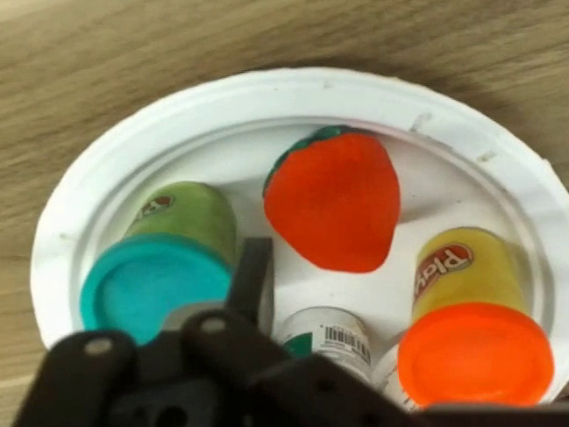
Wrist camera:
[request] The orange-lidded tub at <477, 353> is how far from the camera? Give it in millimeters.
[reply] About 213 mm.
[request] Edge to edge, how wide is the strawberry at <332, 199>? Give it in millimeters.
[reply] Close to 45 mm.
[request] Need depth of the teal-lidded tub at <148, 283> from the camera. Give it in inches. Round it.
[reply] 8 in from the camera.
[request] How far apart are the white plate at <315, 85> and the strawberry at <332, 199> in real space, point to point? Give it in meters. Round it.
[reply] Looks like 0.04 m.
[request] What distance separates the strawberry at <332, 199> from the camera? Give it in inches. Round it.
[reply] 8 in.
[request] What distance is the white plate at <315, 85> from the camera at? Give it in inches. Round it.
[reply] That's 8 in.
